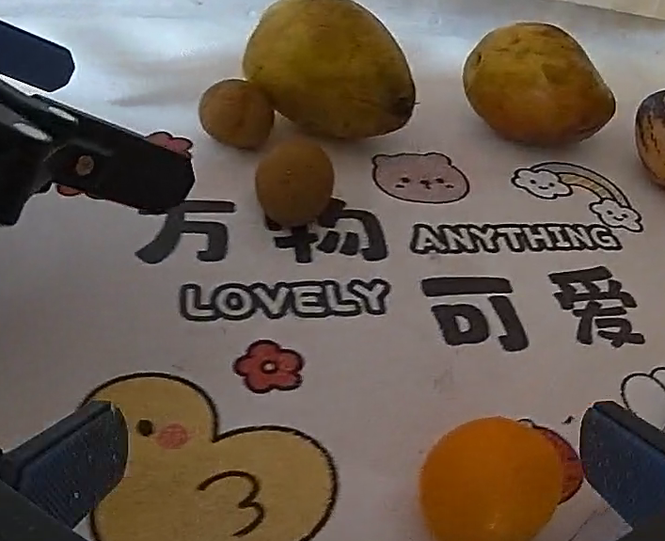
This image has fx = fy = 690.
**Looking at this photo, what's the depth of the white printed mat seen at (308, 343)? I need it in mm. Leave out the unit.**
203

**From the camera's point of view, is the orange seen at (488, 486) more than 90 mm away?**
yes

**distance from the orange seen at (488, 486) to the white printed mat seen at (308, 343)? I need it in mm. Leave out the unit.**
73

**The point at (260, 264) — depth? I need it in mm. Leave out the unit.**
223

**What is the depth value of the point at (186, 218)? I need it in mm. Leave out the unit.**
234

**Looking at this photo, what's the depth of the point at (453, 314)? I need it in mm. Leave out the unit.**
219

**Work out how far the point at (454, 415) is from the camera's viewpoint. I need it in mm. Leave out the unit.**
191

